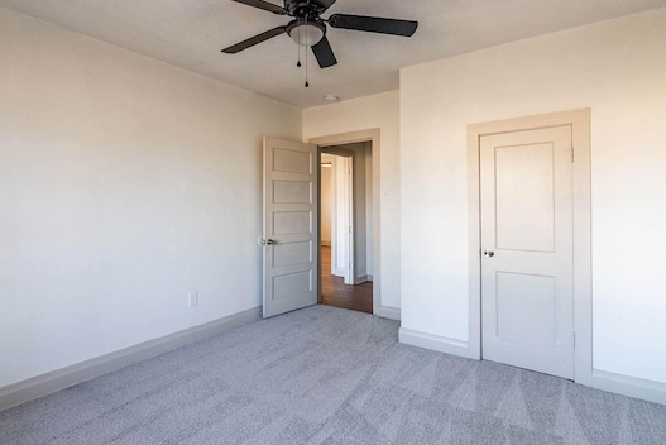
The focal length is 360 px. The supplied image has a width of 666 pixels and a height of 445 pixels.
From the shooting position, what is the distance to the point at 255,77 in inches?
144

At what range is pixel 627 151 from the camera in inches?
102

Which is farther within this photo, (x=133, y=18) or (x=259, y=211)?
(x=259, y=211)

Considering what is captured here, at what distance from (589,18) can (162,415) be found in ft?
13.1

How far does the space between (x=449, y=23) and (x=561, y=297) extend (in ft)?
7.34

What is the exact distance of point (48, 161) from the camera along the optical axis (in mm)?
2568

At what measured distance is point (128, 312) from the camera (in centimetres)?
309

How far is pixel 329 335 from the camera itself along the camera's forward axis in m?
3.76

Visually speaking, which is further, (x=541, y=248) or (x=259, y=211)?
(x=259, y=211)

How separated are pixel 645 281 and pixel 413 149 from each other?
77.6 inches

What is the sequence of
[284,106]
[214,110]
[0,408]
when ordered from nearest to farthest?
[0,408]
[214,110]
[284,106]

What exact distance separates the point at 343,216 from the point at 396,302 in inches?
98.7

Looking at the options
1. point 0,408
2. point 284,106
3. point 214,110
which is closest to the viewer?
point 0,408

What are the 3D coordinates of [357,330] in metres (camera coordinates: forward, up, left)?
(3.93, -1.14, -0.25)

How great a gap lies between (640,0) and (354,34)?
188 cm

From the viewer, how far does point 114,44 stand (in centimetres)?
289

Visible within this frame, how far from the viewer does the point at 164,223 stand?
11.0 ft

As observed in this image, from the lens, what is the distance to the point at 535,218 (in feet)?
9.62

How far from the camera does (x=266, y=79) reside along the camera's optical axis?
371 centimetres

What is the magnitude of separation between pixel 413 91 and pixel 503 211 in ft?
4.55

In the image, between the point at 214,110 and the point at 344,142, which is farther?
the point at 344,142

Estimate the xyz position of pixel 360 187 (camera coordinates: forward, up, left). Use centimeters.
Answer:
(636, 62, -48)

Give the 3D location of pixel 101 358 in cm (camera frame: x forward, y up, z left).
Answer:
(291, -109, 186)
